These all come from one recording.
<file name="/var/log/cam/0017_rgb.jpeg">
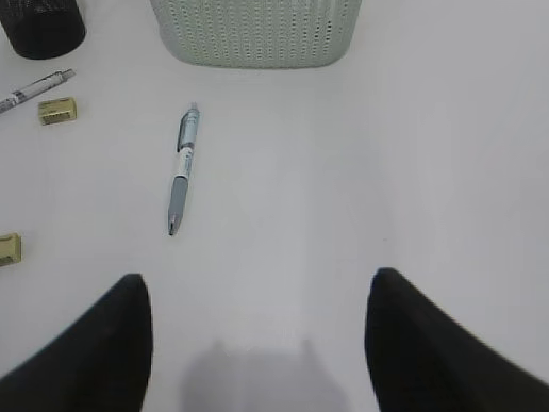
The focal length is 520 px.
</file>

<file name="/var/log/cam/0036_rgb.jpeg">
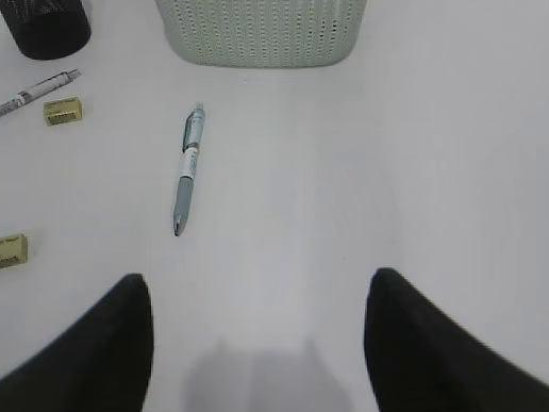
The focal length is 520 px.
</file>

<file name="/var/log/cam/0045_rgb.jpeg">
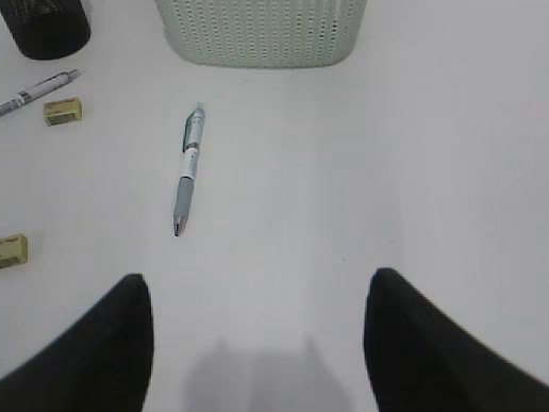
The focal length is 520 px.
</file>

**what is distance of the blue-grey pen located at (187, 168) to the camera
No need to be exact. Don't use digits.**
Forty-three centimetres.

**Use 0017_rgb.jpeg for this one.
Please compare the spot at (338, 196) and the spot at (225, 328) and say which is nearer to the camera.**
The spot at (225, 328).

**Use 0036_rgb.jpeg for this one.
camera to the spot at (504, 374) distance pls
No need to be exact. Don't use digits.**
Eight centimetres.

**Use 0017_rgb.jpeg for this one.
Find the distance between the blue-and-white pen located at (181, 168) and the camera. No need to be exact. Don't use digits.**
Forty-three centimetres.

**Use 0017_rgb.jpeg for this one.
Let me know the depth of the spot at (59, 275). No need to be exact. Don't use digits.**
Thirty-eight centimetres.

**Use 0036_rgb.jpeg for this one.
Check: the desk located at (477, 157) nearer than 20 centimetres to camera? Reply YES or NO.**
NO.

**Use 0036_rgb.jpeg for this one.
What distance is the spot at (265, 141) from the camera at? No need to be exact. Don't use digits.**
Forty-six centimetres.

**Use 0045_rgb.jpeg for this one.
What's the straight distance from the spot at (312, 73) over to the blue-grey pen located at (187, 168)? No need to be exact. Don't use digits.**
Seventeen centimetres.

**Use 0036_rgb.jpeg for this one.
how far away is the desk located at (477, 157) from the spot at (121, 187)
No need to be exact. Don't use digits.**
Thirty centimetres.

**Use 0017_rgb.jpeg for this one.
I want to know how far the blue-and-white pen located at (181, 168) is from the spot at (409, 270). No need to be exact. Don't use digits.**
Twenty centimetres.

